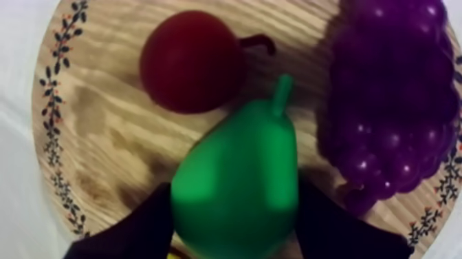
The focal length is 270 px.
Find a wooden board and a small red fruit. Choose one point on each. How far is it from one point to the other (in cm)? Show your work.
Wooden board: pixel (103, 131), depth ~ 17.7 cm
Small red fruit: pixel (188, 61), depth ~ 10.7 cm
Offset in the image plane ~ 8.0 cm
Depth offset = 17.7 - 10.7 = 7.0 cm
Distance = sqrt(offset in the image plane**2 + depth offset**2) = sqrt(8.0**2 + 7.0**2) = 10.6 cm
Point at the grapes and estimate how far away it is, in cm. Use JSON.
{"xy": [395, 103], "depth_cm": 9.1}
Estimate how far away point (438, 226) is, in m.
0.140
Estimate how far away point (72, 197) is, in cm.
19.1
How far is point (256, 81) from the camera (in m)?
0.151
